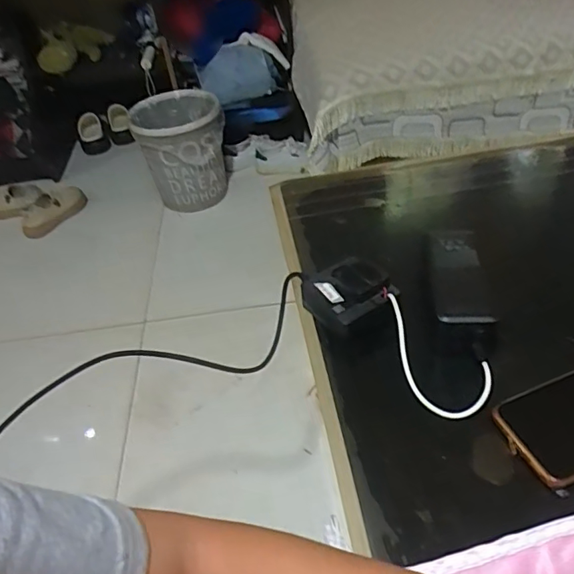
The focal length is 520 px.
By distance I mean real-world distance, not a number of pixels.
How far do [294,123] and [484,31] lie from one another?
1.708 feet

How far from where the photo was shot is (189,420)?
99.3 cm

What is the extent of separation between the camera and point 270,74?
4.376ft

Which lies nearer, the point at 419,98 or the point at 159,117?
the point at 419,98

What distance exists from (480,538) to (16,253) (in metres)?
1.463

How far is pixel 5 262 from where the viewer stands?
1497mm

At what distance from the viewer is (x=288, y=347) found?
1.073 metres

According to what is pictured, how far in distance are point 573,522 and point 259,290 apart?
2.766 ft

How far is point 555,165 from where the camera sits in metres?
0.683

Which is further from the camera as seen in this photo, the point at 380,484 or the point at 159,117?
the point at 159,117

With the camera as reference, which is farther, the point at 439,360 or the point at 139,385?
the point at 139,385

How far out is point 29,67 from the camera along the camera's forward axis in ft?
4.536

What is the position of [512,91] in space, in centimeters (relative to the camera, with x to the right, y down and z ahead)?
(52.3, -45.3, 121.7)

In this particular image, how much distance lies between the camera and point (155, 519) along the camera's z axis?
12.87 inches

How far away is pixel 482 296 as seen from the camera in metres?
0.516

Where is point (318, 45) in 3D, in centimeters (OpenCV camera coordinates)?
(6.7, -52.3, 113.2)

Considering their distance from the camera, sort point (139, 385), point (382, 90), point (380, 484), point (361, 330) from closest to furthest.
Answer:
point (380, 484) → point (361, 330) → point (139, 385) → point (382, 90)

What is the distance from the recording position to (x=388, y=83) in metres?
1.159

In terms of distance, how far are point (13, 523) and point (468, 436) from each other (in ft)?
1.096

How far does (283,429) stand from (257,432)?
4.8 centimetres

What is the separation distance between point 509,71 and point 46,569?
129.5 centimetres

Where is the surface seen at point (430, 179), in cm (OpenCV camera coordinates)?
(19.2, -14.4, 70.2)

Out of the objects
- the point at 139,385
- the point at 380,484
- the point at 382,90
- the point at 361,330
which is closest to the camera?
the point at 380,484
